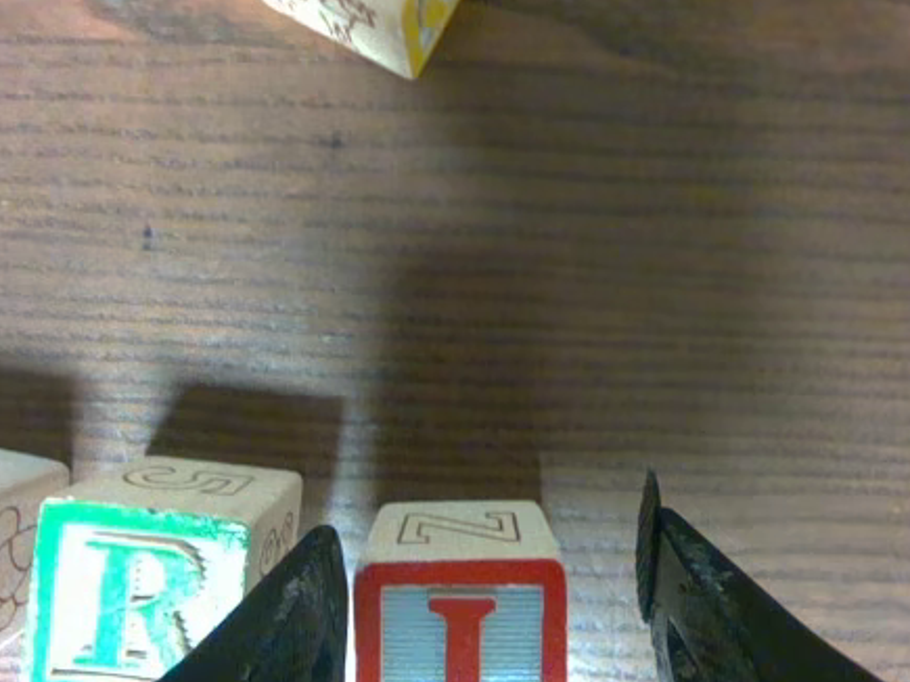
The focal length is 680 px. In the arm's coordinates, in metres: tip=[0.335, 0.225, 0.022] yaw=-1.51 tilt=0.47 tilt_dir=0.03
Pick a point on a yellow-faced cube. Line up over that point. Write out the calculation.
Yellow-faced cube: at (375, 5)
Going straight down, the gripper lands at: (477, 583)
Offset right in the picture: about -0.015 m
Offset up in the picture: about 0.082 m
Picture right, in the arm's axes = (cos(yaw), sin(yaw)) = (cos(-1.51), sin(-1.51)) = (0.061, -0.998)
Picture up, in the arm's axes = (-sin(yaw), cos(yaw)) = (0.998, 0.061)
Move = offset right * picture right + offset up * picture up = -0.015 * (0.061, -0.998) + 0.082 * (0.998, 0.061) = (0.081, 0.020) m
New position = tip + move = (0.335, 0.225) + (0.081, 0.020) = (0.416, 0.245) m
Length of the move = sqrt(0.081^2 + 0.020^2) = 0.083 m
Lined up before the move (within 0.02 m)? 0.083 >= 0.02, so no
